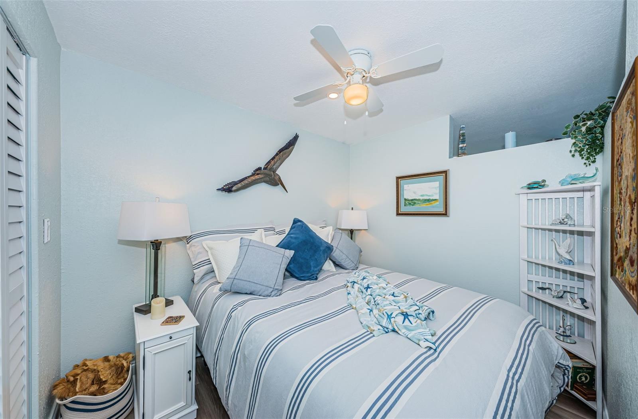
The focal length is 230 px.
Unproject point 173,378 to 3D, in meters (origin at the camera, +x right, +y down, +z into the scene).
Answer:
(-0.89, 1.04, 1.44)

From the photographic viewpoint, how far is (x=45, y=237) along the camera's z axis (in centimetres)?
127

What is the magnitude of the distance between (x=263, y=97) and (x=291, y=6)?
1.09 metres

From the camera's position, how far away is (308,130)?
3188 millimetres

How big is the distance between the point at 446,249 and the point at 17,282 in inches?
127

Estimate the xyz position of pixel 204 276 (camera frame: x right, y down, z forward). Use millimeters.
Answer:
(-1026, 603, 2098)

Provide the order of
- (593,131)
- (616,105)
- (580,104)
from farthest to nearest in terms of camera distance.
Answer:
(580,104) → (593,131) → (616,105)

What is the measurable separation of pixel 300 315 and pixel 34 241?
1.38 metres

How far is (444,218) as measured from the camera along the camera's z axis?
2.71 meters

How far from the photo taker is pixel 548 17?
131 centimetres

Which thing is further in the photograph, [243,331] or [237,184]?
[237,184]

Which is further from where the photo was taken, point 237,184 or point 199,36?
point 237,184

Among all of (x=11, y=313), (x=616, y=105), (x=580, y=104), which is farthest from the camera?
(x=580, y=104)

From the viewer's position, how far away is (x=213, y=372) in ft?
4.91

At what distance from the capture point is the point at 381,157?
3.30 meters

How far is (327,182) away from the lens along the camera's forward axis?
3.44 meters

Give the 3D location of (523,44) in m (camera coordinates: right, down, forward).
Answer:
(1.32, -1.07, 1.51)

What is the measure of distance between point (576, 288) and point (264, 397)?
8.51 feet

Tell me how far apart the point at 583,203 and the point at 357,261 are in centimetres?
195

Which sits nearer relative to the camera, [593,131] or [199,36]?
[199,36]

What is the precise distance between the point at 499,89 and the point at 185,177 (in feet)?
9.60

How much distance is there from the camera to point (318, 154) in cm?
332

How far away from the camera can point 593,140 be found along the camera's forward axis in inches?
71.4
